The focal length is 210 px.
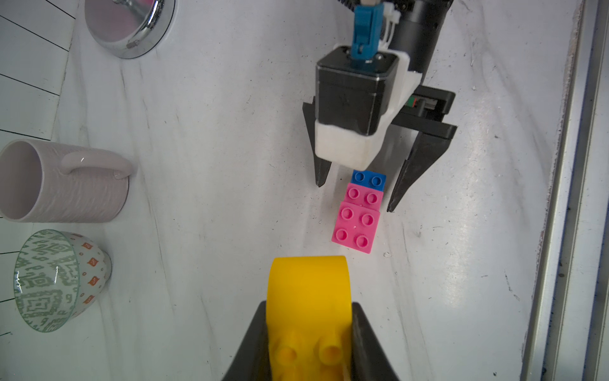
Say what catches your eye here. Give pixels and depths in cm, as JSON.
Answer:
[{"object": "yellow brick", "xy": [308, 286], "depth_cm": 8.3}]

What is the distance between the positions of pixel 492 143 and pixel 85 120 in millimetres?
554

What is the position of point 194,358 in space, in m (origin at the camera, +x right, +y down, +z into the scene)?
(-0.154, 0.199, 0.272)

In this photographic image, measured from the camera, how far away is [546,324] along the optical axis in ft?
0.650

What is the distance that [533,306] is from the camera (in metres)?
0.201

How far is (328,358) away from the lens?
0.254 feet

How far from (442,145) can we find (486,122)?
104mm

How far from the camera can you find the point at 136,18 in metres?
0.299

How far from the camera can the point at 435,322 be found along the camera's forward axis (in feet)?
0.712

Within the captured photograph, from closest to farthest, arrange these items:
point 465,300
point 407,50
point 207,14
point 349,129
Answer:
point 349,129 < point 407,50 < point 465,300 < point 207,14

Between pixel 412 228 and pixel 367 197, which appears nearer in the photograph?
pixel 367 197

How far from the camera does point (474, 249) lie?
21.3 centimetres

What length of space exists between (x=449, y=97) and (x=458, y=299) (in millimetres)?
181

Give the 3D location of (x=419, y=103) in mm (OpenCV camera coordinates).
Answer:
(77, -61, 158)

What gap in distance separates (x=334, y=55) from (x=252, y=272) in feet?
0.779

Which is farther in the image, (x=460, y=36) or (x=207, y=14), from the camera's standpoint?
(x=207, y=14)

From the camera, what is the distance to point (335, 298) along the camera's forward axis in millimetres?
81

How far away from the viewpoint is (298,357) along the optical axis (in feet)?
0.253
